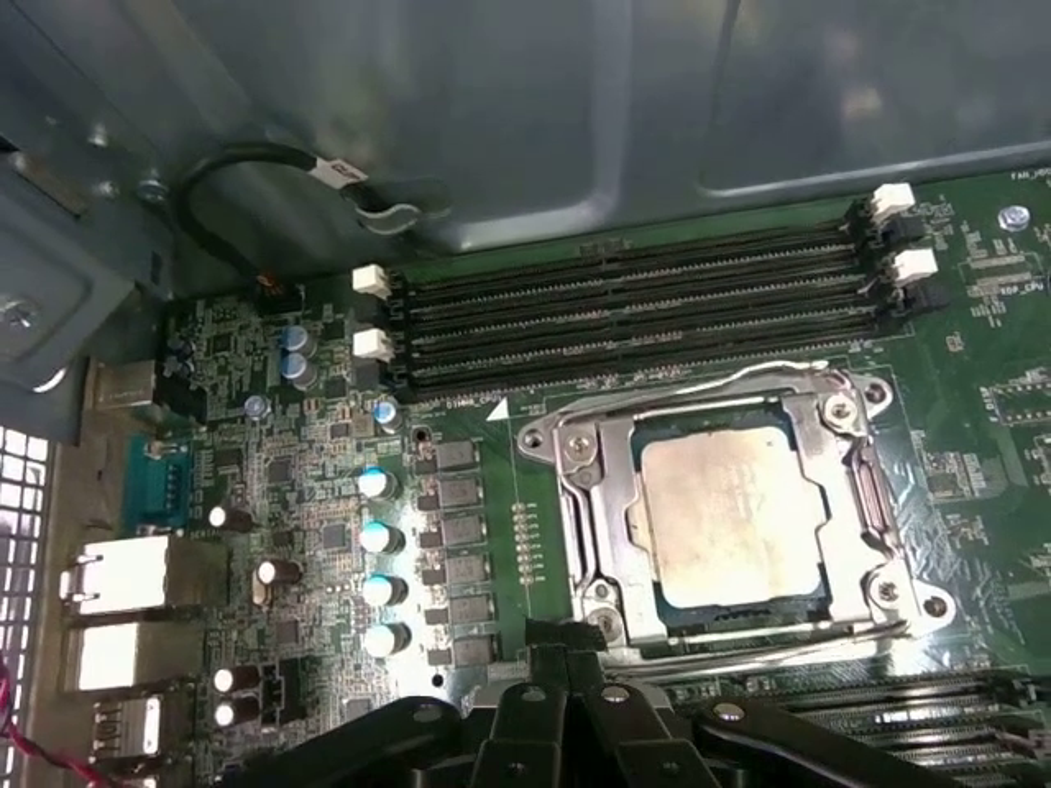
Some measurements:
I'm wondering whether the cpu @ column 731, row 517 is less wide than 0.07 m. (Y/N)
Y

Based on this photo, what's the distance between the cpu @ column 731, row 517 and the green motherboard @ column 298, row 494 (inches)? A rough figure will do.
5

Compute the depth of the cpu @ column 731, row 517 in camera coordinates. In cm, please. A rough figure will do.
17

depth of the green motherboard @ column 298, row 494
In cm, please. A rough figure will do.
19

